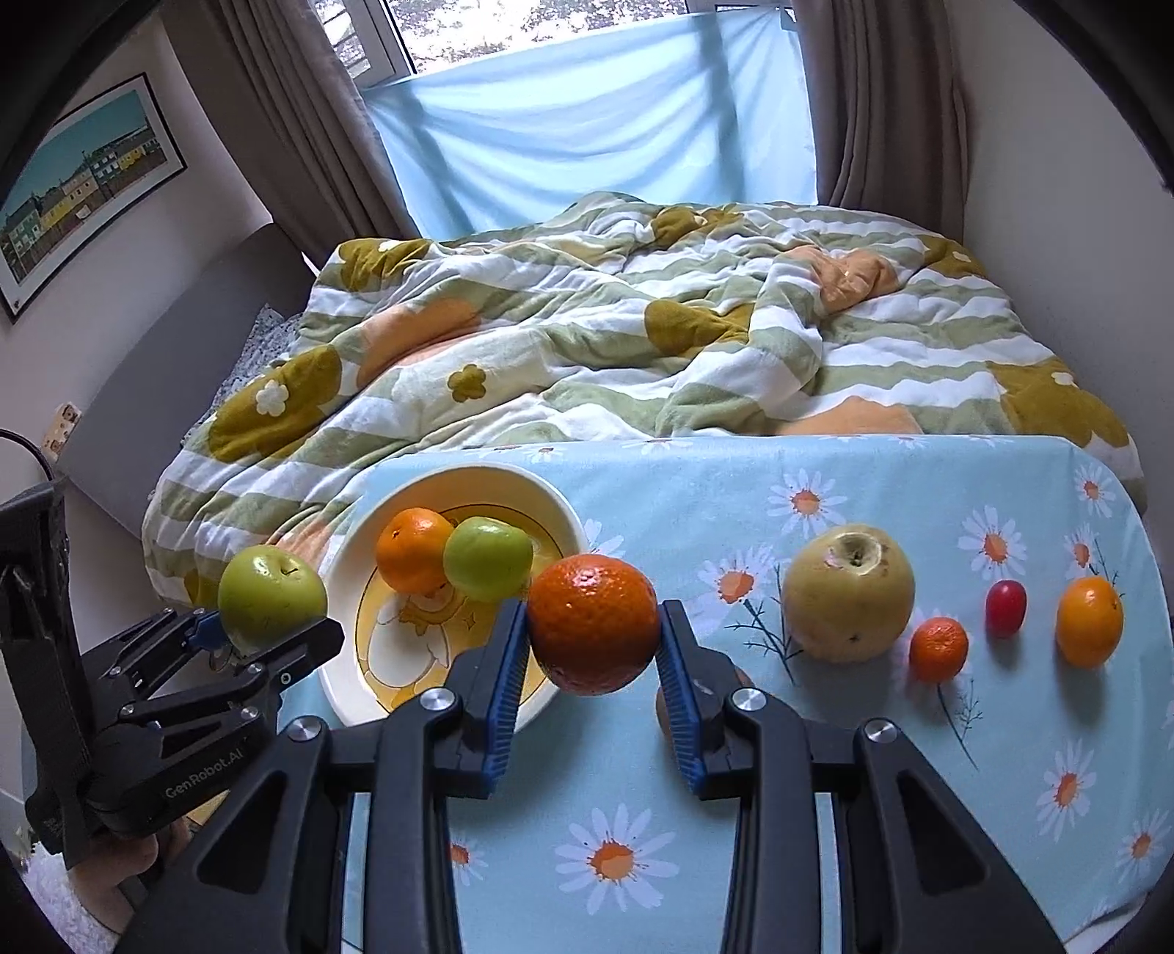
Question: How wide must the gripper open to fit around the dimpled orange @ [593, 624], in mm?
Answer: about 31 mm

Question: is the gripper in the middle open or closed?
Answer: it's partly open, with its jaws closed around a round orange fruit.

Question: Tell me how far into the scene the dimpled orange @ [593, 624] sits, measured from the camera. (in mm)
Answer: about 100 mm

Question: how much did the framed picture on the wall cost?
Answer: i can't tell its price from a photo.

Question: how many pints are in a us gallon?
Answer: 8 pints

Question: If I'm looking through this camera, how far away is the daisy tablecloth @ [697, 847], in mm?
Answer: about 172 mm

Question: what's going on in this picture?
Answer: two black grippers are handling fruit over a table with a blue flowery cloth, with a bowl and more fruit on it and a bed by a window behind.

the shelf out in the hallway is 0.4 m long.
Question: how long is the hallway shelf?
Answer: 0.4 m

